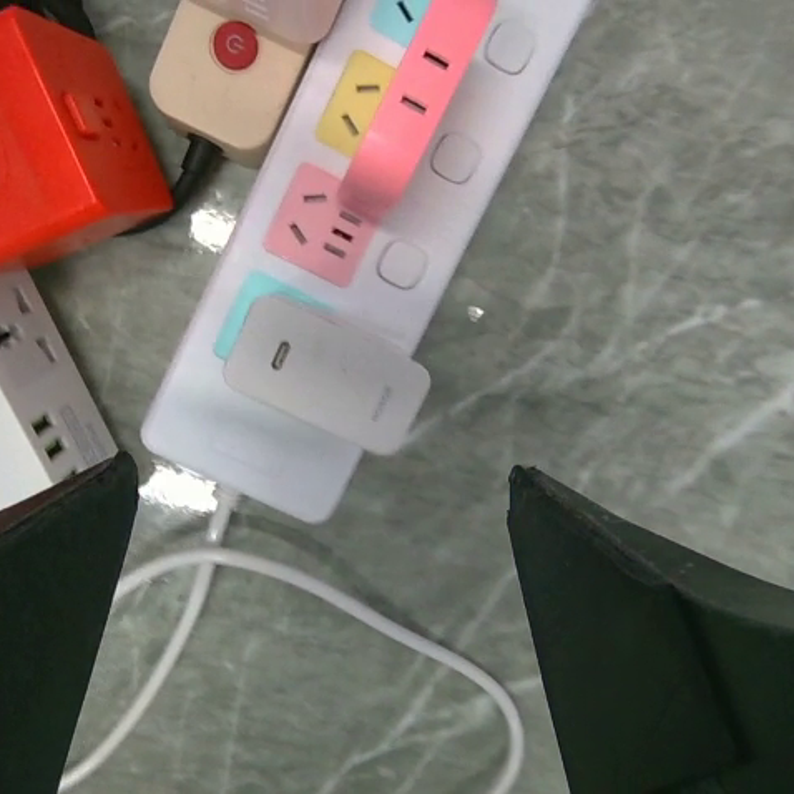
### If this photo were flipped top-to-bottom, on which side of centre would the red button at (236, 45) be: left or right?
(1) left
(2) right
1

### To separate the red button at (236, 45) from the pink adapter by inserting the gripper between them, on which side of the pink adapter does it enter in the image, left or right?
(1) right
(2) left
2

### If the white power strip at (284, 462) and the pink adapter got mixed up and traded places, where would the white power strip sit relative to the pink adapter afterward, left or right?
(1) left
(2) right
2

